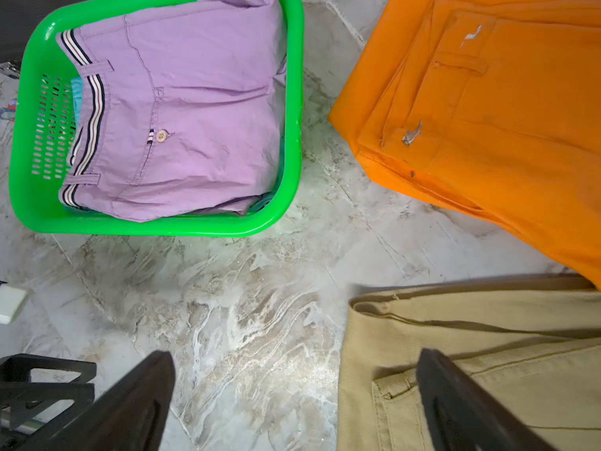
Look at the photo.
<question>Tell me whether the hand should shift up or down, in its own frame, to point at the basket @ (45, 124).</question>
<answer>up</answer>
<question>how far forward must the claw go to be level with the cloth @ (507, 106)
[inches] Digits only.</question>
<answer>8.9</answer>
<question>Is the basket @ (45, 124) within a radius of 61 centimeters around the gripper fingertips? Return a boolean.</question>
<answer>True</answer>
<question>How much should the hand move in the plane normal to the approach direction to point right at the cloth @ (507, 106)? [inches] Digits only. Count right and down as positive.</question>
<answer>(8.3, -2.2)</answer>
